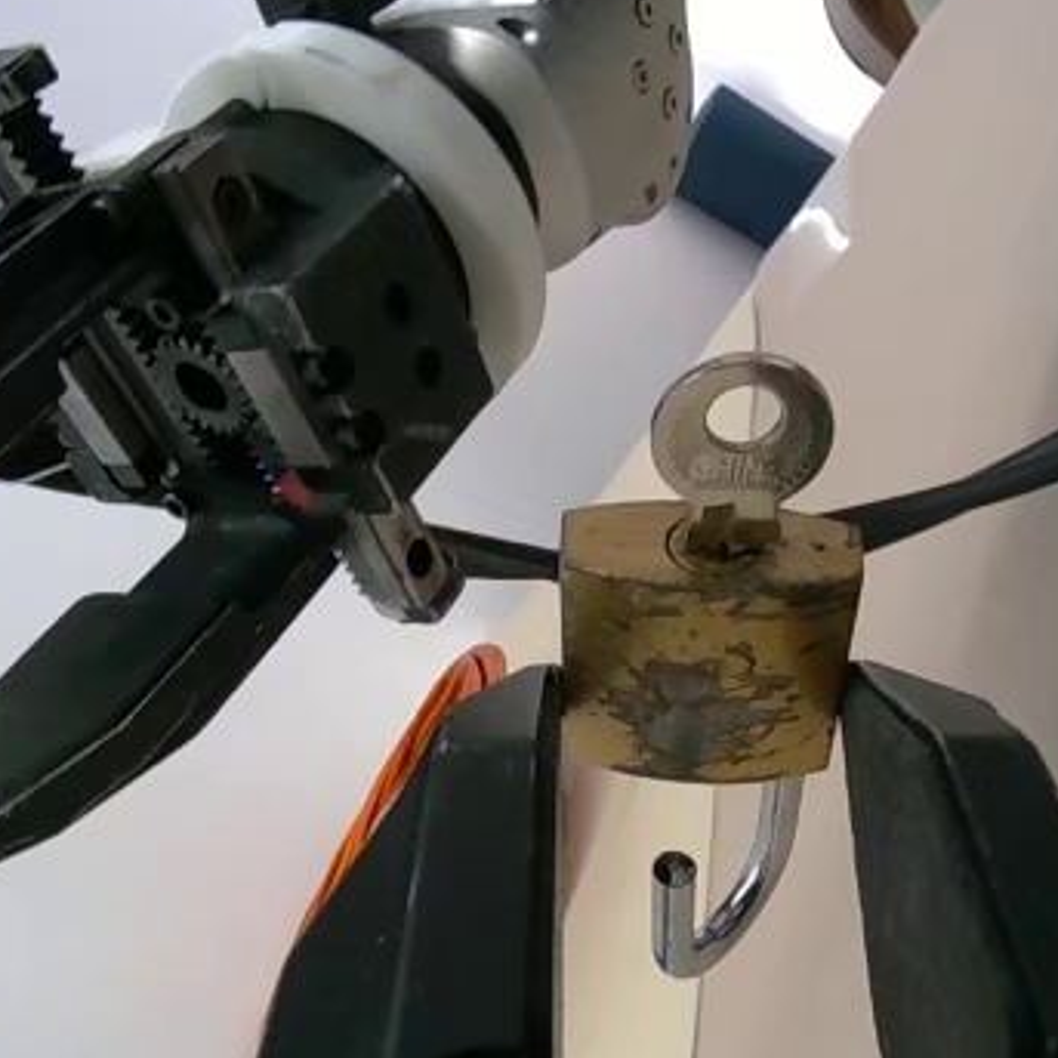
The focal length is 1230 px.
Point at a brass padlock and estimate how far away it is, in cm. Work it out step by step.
Location: (707, 609)
Edge pixels: (712, 362), (712, 781)
Size in pixels = 781 - 362 = 419 px
True size ≈ 3.6 cm
Depth = focal length * true size / size in pixels = 1230 * 3.6 / 419 = 10.6 cm
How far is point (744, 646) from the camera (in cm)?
10.1
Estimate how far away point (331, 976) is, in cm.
6.5
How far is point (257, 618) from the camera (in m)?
0.170
